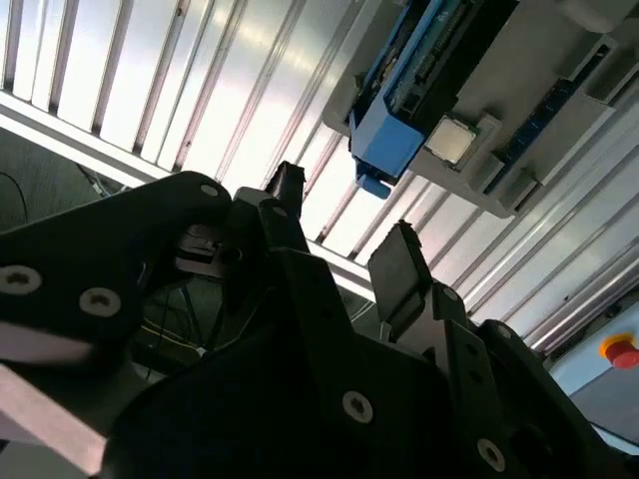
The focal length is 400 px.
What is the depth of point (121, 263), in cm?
7.3
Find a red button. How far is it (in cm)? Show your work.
Location: (622, 354)
Edge pixels: (622, 340), (622, 368)
Size in the image = 368 - 340 = 28 px
True size ≈ 3.0 cm
Distance = focal length × true size / size in the image = 400 × 3.0 / 28 = 42.9 cm
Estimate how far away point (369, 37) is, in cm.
30.7
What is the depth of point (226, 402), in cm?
6.3
